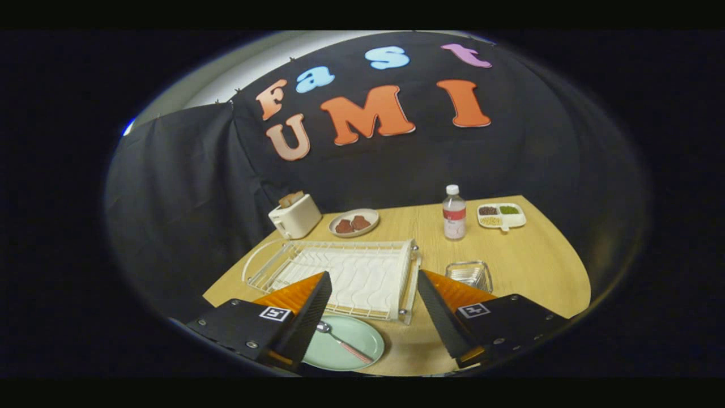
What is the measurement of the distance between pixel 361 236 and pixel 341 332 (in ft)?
1.281

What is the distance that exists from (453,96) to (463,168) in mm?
352

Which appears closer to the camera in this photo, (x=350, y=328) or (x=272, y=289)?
(x=350, y=328)

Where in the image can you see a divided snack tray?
[501,215]

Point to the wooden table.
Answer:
(527, 266)

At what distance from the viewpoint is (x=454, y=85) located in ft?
1.659

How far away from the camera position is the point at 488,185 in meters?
0.685

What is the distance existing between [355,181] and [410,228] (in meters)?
0.414

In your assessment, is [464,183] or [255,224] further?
[255,224]

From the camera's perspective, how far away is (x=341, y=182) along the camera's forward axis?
0.908 meters

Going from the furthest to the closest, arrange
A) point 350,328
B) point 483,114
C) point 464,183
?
point 464,183
point 483,114
point 350,328

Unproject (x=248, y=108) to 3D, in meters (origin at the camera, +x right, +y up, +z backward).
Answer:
(-0.749, 0.740, -0.805)

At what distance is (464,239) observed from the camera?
0.462m

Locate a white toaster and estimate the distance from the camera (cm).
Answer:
(294, 216), 69.7 cm

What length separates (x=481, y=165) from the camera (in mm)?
652

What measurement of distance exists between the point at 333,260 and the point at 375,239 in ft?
0.508

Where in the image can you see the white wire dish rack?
(351, 274)

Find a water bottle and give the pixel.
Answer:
(455, 213)

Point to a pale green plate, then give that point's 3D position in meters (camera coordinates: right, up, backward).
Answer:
(366, 337), at (-0.003, -0.260, -0.261)

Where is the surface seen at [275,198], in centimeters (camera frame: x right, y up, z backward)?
(-59.5, 9.5, -109.2)

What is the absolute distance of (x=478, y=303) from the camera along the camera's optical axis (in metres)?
0.072

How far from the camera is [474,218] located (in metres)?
0.540

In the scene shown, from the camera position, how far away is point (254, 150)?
947 millimetres
